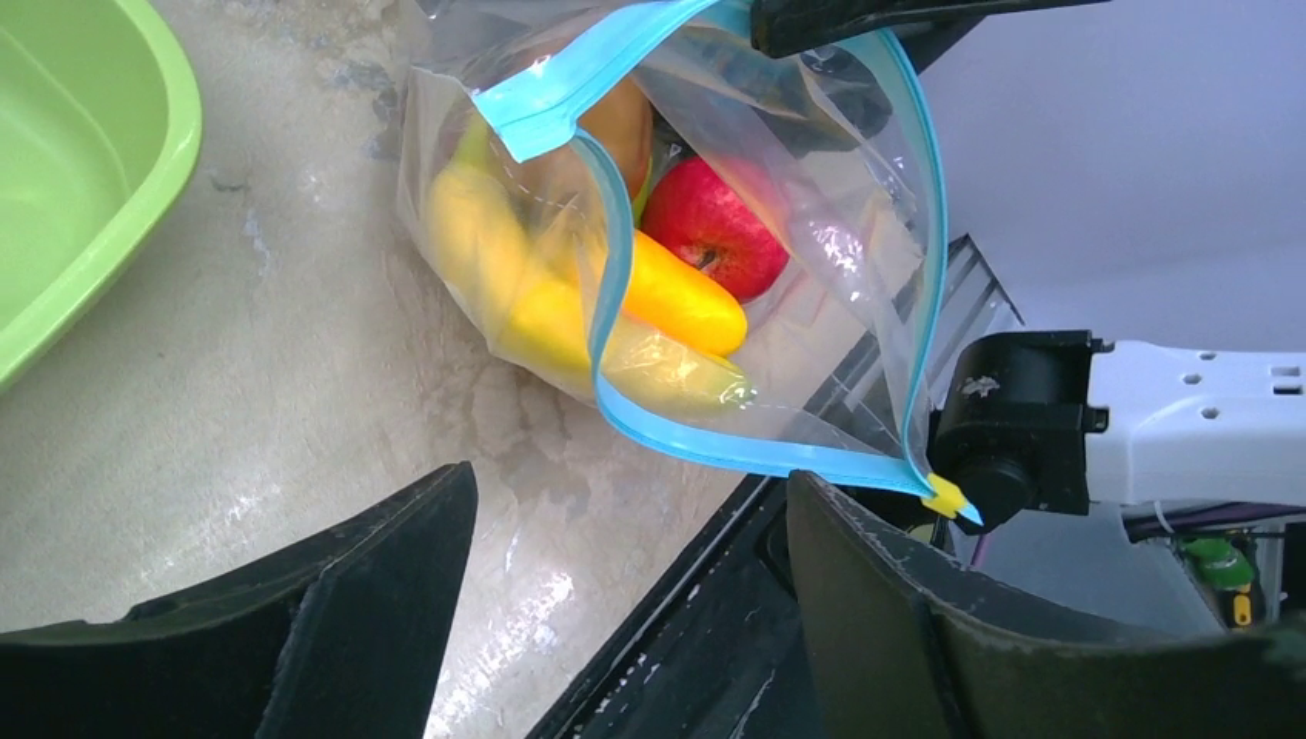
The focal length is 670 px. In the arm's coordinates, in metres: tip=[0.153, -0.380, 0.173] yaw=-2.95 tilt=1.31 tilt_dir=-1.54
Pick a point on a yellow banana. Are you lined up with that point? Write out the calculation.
Yellow banana: at (509, 270)
Spot straight below the gripper: (432, 566)
Gap right in the image ≈ -0.011 m (as if seen from straight overhead; perspective puts the point's pixel right of the landing spot)
Gap up in the image ≈ 0.091 m
Image right, in the arm's axes = (cos(yaw), sin(yaw)) = (cos(-2.95), sin(-2.95)) = (-0.982, -0.190)
Image up, in the arm's axes = (-sin(yaw), cos(yaw)) = (0.190, -0.982)
Move = gap right * image right + gap up * image up = -0.011 * (-0.982, -0.190) + 0.091 * (0.190, -0.982) = (0.028, -0.087) m
Goal = tip + move = (0.153, -0.380) + (0.028, -0.087) = (0.181, -0.467) m
Length of the move = sqrt(0.028^2 + (-0.087)^2) = 0.091 m
Lined up (within 0.02 m)? 0.091 >= 0.02, so no
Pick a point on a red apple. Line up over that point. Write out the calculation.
Red apple: at (712, 233)
Spot straight below the gripper: (432, 566)
Gap right in the image ≈ 0.089 m
Gap up in the image ≈ 0.154 m
Image right, in the arm's axes = (cos(yaw), sin(yaw)) = (cos(-2.95), sin(-2.95)) = (-0.982, -0.190)
Image up, in the arm's axes = (-sin(yaw), cos(yaw)) = (0.190, -0.982)
Move = gap right * image right + gap up * image up = 0.089 * (-0.982, -0.190) + 0.154 * (0.190, -0.982) = (-0.058, -0.168) m
Goal = tip + move = (0.153, -0.380) + (-0.058, -0.168) = (0.095, -0.548) m
Length of the move = sqrt((-0.058)^2 + (-0.168)^2) = 0.178 m
Lined up already (within 0.02 m)? 0.178 >= 0.02, so no
